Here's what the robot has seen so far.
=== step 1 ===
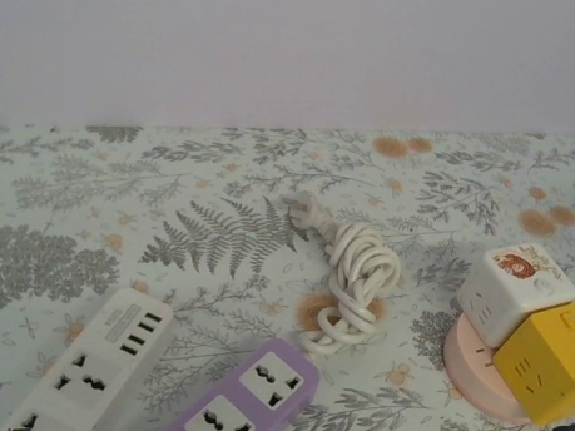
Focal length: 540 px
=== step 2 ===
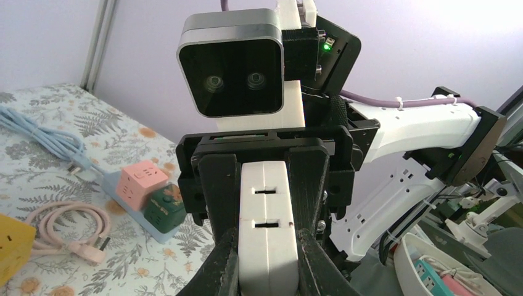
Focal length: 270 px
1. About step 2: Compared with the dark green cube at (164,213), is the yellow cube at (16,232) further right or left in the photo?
Left
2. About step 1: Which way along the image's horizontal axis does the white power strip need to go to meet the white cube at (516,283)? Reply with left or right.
Right
